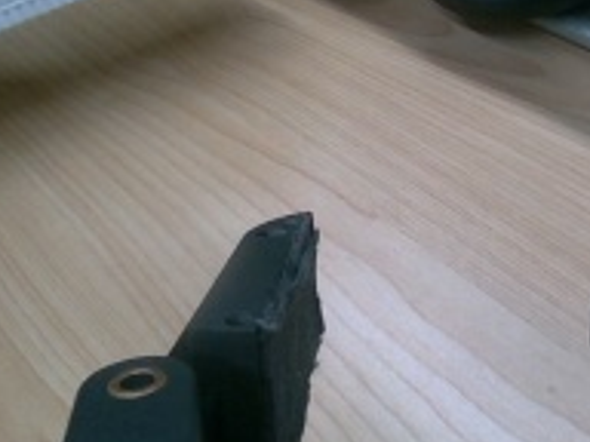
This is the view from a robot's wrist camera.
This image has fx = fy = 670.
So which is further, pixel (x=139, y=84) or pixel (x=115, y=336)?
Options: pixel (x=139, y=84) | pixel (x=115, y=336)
pixel (x=139, y=84)
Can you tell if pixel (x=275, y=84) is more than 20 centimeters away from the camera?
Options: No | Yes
Yes
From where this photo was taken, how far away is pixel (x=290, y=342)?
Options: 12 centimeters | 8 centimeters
8 centimeters
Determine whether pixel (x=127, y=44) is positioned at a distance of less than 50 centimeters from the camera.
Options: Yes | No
Yes
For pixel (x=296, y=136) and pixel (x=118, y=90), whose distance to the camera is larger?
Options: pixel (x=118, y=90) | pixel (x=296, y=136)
pixel (x=118, y=90)
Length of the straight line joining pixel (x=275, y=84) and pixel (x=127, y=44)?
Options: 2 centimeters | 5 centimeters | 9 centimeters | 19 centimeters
9 centimeters
